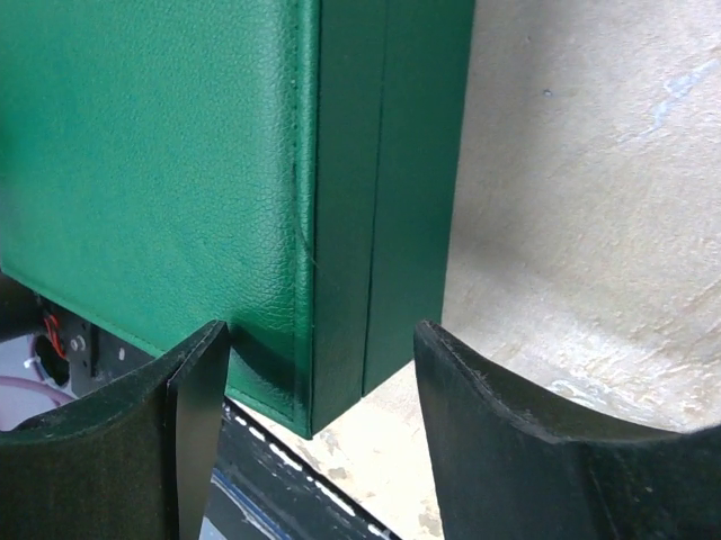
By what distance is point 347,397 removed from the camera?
0.157 metres

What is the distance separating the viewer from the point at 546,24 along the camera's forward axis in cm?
16.2

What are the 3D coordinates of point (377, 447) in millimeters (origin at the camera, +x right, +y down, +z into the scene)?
(9, 91, 251)

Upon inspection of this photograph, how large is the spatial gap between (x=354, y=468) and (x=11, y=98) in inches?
9.52

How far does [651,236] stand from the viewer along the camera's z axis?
0.526 feet

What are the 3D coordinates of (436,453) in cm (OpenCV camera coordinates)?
(1.8, 4.5, 11.9)

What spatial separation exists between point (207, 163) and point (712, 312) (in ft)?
0.520

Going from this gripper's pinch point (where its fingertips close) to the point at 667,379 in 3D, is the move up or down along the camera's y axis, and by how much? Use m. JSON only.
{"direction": "down", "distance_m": 0.019}

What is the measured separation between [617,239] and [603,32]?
0.064m

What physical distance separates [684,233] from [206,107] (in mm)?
146

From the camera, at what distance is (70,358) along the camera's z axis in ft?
1.405

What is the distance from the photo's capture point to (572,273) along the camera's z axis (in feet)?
0.579

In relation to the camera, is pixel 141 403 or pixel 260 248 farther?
pixel 260 248

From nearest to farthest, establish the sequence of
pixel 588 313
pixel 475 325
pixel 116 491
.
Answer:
pixel 116 491, pixel 588 313, pixel 475 325

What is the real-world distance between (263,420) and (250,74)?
0.230 m

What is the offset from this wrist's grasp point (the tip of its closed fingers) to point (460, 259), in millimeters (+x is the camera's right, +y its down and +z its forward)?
(52, -22, 51)

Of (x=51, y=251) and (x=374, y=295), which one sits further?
(x=51, y=251)

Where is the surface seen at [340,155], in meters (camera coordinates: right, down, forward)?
(-0.005, -0.029, 0.127)

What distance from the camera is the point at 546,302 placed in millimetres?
184

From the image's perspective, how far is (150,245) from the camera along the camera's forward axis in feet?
0.534

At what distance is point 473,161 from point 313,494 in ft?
0.694

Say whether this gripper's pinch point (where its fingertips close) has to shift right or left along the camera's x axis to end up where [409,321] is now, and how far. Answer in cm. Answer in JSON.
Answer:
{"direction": "right", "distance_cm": 3.0}

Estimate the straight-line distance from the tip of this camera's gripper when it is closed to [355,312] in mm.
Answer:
12

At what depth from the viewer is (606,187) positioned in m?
0.164

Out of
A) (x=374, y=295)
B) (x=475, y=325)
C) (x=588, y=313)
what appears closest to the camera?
(x=374, y=295)

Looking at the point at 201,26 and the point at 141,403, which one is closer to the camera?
the point at 141,403

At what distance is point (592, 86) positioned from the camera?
16.0 cm
